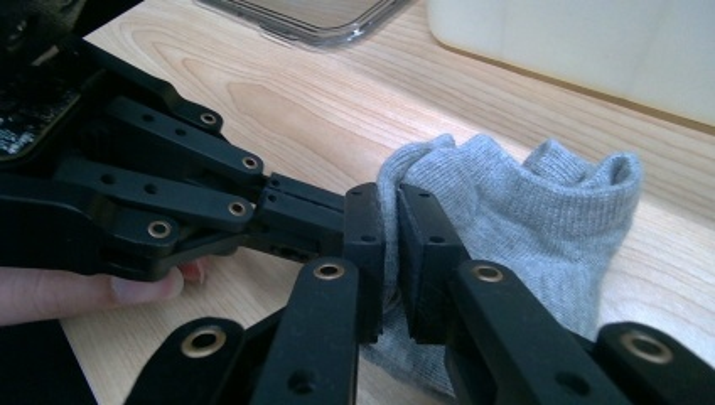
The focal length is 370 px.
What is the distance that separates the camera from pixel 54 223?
86mm

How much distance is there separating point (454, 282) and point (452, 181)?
35 mm

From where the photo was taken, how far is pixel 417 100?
18.6 centimetres

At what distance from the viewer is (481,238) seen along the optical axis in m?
0.111

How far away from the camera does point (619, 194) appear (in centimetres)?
9.6

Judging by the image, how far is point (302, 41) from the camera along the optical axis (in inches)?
9.47

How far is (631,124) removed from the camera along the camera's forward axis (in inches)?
5.96

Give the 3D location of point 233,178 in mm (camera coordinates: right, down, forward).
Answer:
(-41, -8, 123)

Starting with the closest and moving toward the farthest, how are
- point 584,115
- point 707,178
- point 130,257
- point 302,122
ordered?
point 130,257 < point 707,178 < point 584,115 < point 302,122

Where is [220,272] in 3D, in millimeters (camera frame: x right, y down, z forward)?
(-57, 29, 152)

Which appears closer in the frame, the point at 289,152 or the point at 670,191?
the point at 670,191

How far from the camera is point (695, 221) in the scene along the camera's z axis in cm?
12.4

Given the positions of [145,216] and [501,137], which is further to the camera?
[501,137]

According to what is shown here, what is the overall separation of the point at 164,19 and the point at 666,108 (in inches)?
13.65

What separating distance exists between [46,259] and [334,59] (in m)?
0.177

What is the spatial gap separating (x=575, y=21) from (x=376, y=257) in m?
0.135

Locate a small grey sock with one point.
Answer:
(521, 210)

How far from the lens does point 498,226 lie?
108mm
